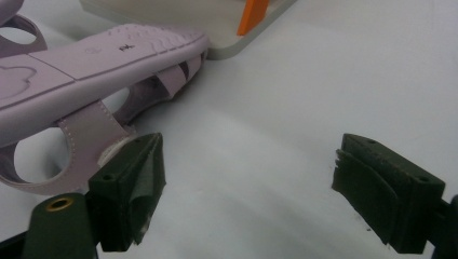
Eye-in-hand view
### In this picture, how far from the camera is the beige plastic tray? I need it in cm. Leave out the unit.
24.6

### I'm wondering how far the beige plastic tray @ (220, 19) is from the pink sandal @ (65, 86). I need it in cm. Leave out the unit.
18.0

